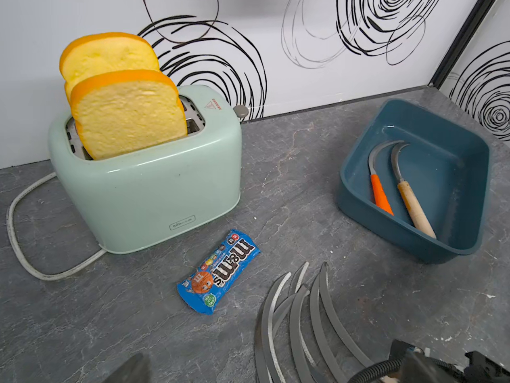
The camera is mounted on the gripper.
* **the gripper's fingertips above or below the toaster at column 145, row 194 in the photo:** below
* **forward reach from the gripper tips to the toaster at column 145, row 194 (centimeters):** 24
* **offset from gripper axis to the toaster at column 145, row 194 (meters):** left 0.16 / down 0.05
